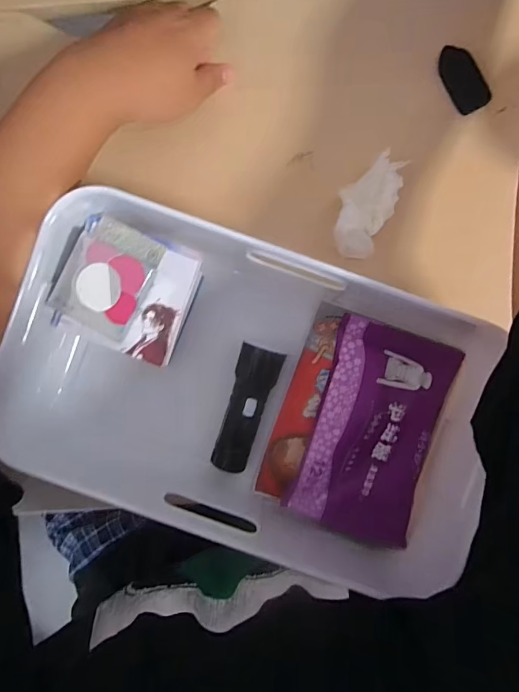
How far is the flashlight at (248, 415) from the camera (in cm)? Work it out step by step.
Edge pixels: (265, 349), (226, 472)
True size: about 9.5 cm
Apparent size = sqrt((265 - 226)^2 + (472 - 349)^2) = 129 px
Focal length: about 430 px
Distance from the camera = focal length * true size / apparent size = 430 * 9.5 / 129 = 31.7 cm
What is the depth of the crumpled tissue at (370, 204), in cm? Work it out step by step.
Edge pixels: (390, 152), (338, 252)
True size: about 8.2 cm
Apparent size = sqrt((390 - 338)^2 + (252 - 152)^2) = 113 px
Distance from the camera = focal length * true size / apparent size = 430 * 8.2 / 113 = 31.2 cm
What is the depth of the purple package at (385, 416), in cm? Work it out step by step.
Edge pixels: (404, 330), (341, 534)
True size: about 15.8 cm
Apparent size = sqrt((404 - 341)^2 + (534 - 330)^2) = 214 px
Distance from the camera = focal length * true size / apparent size = 430 * 15.8 / 214 = 31.7 cm
